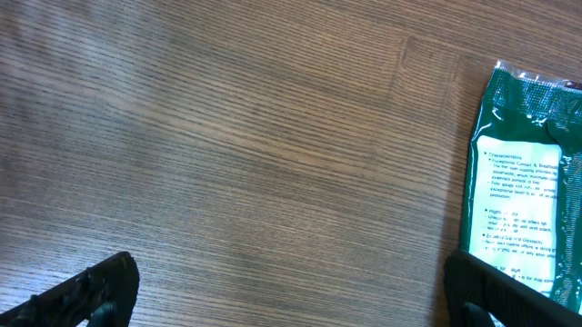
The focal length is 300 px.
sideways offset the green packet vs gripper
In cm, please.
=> 14.0cm right.
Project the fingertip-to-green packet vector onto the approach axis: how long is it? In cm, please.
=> 7.2cm.
